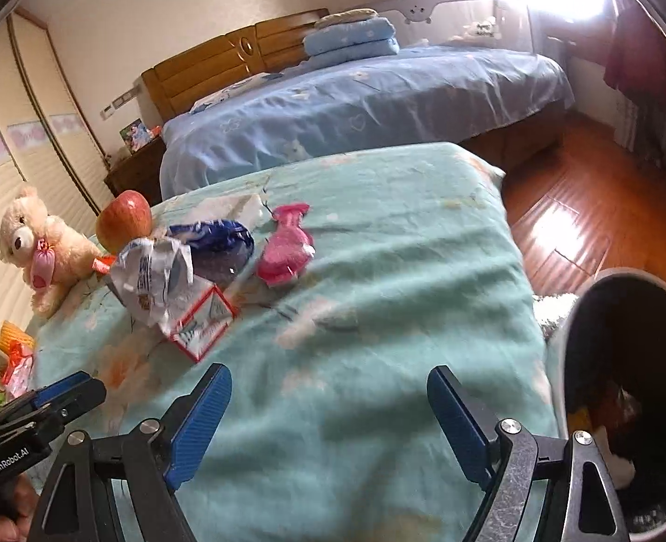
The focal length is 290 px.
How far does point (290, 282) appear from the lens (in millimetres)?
194

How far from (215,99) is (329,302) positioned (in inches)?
79.57

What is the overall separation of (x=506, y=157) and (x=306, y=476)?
1.13 metres

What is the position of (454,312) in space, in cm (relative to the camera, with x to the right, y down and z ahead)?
(6.5, 2.1, 14.3)

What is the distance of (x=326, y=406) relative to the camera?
12.6 centimetres

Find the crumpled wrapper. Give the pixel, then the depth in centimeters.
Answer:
(155, 275), 14.9 centimeters

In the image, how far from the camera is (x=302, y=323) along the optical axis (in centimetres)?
16.5

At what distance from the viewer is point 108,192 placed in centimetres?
152.5

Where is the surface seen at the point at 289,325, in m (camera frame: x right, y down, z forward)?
(-0.026, 0.032, 0.168)

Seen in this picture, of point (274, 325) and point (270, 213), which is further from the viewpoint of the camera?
point (270, 213)

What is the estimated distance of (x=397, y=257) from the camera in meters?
0.18

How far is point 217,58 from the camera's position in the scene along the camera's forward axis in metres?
1.71

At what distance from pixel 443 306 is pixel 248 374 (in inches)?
4.54

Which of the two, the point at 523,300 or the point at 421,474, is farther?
the point at 523,300

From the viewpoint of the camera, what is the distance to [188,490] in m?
0.10

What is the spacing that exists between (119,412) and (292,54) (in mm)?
2719

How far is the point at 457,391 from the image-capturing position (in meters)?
0.09

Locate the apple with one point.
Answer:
[123,220]

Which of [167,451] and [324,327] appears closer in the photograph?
[167,451]
